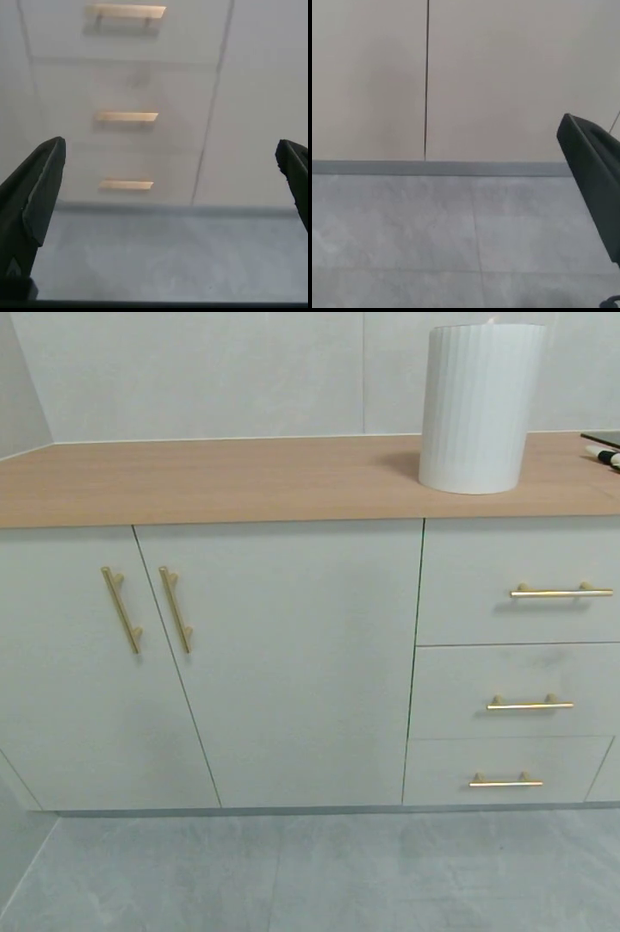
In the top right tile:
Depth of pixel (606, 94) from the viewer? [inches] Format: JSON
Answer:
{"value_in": 30.6}
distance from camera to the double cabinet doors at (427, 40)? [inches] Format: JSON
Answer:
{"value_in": 25.4}
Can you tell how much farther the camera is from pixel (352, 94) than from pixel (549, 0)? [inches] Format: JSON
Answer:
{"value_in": 4.1}
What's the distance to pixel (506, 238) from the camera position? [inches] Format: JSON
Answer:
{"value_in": 35.6}
